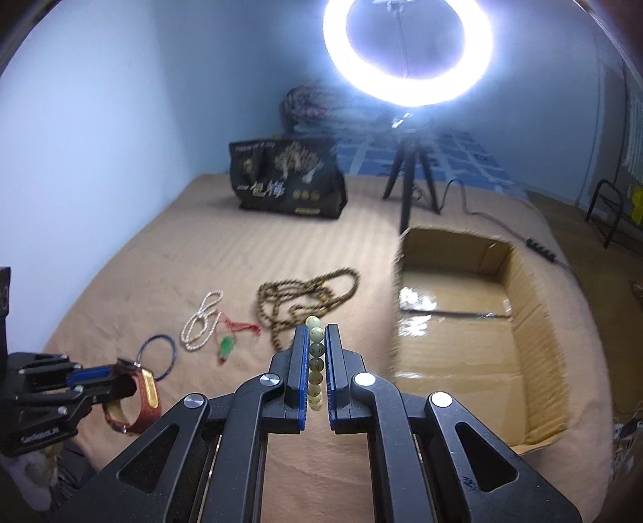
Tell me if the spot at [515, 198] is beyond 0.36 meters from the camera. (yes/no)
Yes
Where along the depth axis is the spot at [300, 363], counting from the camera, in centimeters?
Its depth is about 8.7 centimeters.
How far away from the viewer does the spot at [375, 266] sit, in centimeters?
The spot at [375, 266] sits about 34.3 centimeters away.
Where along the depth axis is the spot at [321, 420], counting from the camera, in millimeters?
That's 198 millimeters.
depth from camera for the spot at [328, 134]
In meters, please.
About 1.012 meters from the camera.
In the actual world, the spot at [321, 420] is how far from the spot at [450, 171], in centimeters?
73.6 centimeters
